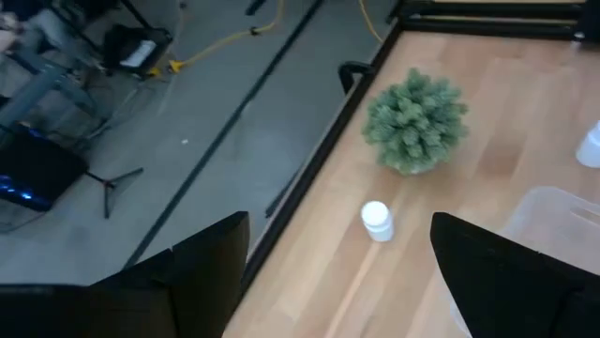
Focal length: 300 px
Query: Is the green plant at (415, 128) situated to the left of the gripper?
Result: No.
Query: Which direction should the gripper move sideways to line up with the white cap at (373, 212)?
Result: right
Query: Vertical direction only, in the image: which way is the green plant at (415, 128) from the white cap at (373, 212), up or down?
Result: up
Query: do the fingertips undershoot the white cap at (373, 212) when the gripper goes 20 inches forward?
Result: No.
